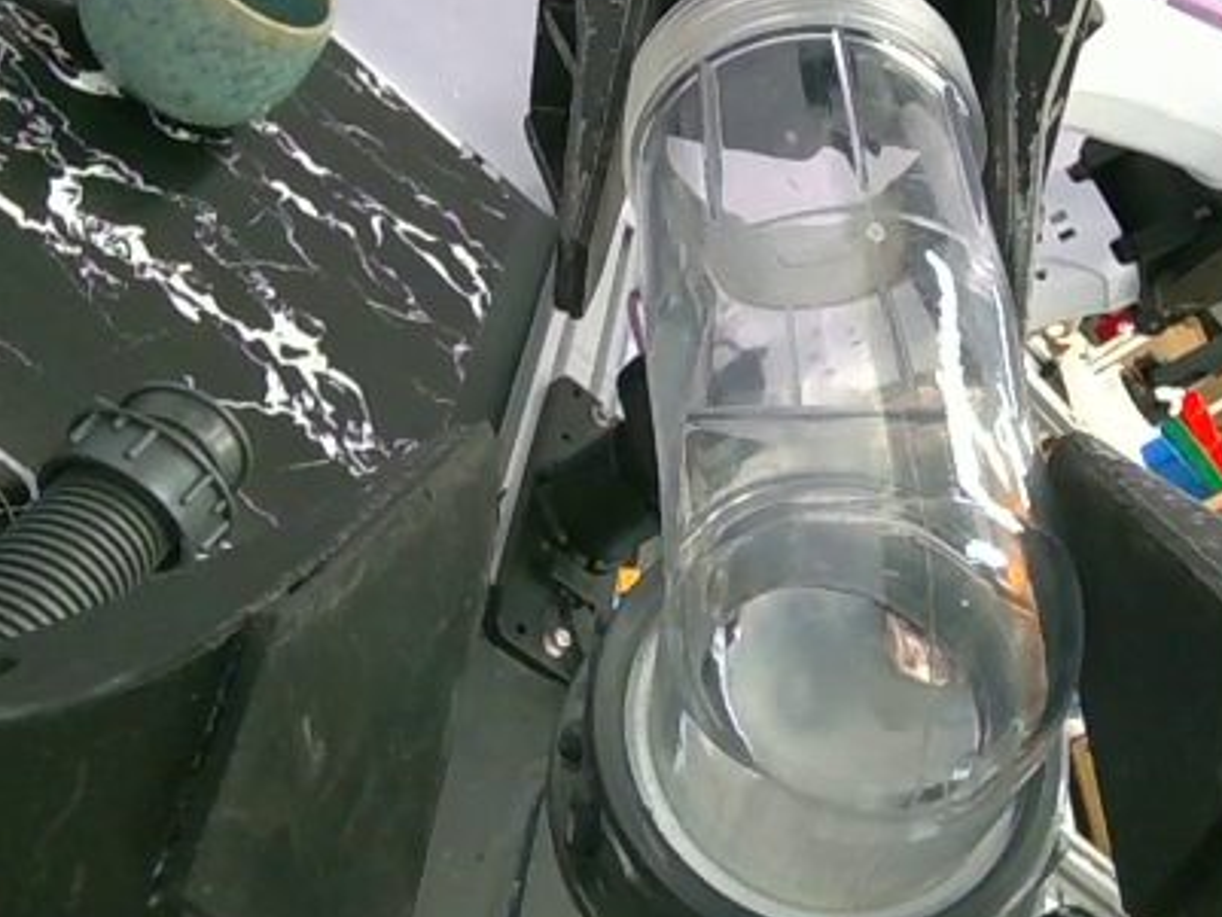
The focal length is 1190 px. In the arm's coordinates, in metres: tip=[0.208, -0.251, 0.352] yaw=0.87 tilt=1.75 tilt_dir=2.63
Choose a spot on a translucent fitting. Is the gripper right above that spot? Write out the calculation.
Translucent fitting: at (848, 696)
Spot straight below the gripper: below the image
Gap right in the image ≈ 0.005 m
Gap up in the image ≈ -0.036 m, after correcting for the viewing angle (in raw pixels, the point is above the landing spot)
Image right, in the arm's axes = (cos(yaw), sin(yaw)) = (cos(0.87), sin(0.87)) = (0.645, 0.764)
Image up, in the arm's axes = (-sin(yaw), cos(yaw)) = (-0.764, 0.645)
Move = gap right × image right + gap up × image up = 0.005 × (0.645, 0.764) + (-0.036) × (-0.764, 0.645) = (0.031, -0.019) m
New position = tip + move = (0.208, -0.251) + (0.031, -0.019) = (0.239, -0.270) m
Length of the move = √(0.031² + (-0.019)²) = 0.036 m
Lined up (within 0.02 m)? 0.036 ≥ 0.02, so no
